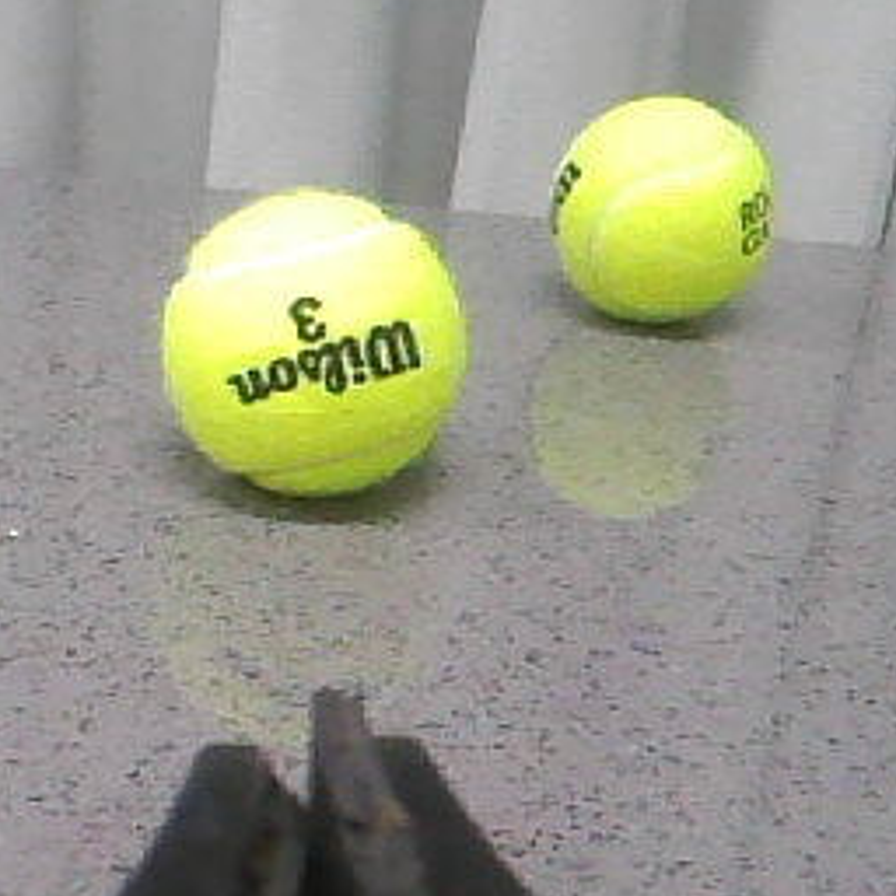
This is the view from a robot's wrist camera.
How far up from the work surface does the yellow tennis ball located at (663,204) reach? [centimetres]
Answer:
6.5 cm
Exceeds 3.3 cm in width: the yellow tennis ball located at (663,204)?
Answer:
Yes
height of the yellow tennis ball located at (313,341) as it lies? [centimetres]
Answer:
6.7 cm
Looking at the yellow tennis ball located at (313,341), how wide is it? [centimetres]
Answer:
7.0 cm
